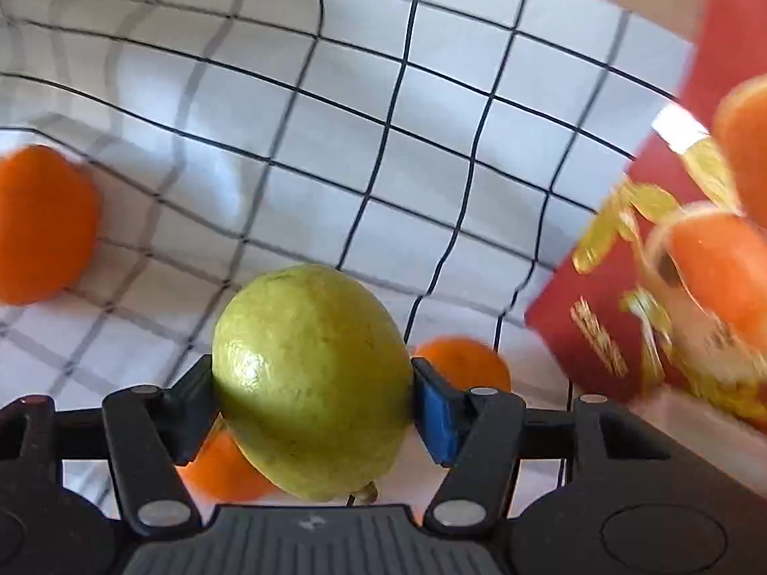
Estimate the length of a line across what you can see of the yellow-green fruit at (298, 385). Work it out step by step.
Physical size ~ 4.5 cm
Opposite edges: (220, 404), (409, 359)
Size in the image = sqrt((409 - 220)**2 + (404 - 359)**2) = 194 px
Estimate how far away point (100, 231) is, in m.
0.252
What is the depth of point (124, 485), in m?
0.060
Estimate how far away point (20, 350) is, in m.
0.217
